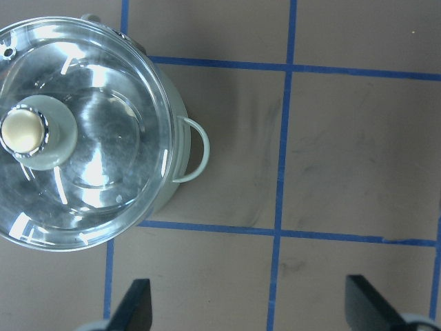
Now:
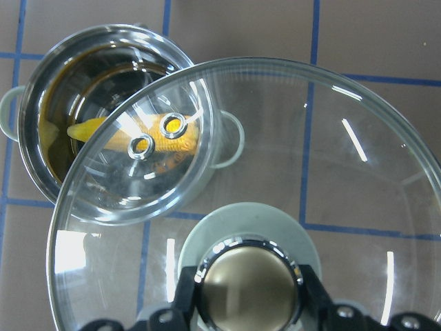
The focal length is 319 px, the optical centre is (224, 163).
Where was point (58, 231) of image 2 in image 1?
out of view
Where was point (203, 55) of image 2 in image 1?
[168, 47]
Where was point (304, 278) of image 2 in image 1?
on the gripper
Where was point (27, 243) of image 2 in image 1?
out of view
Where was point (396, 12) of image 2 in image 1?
out of view
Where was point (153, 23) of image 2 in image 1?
[109, 12]
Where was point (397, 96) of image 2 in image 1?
[382, 92]
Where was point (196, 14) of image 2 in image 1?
[158, 0]
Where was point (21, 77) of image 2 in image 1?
out of view
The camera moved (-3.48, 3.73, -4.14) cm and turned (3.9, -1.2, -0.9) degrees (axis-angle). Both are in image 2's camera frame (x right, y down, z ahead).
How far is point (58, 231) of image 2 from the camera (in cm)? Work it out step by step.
In image 1: out of view, so can't triangulate
Estimated depth ≈ 19.9 cm
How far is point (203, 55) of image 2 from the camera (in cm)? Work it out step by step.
In image 1: (168, 47)
Lens distortion: small
Corrected for the turn = (168, 47) rotated by (-3.9, 1.2, 0.9) degrees = (178, 71)
Disparity in x = 178 - 203 = -25 px
Pixels from centre = 178 - 224 = -46 px
Depth = (focal length · move right - pixels from centre · move ahead) / disparity = (319 · (-3.48) - (-46) · (-4.14)) / (-25) = (-1110.12 - 190.44) / (-25) = -1300.56 / (-25) = 52.0 cm
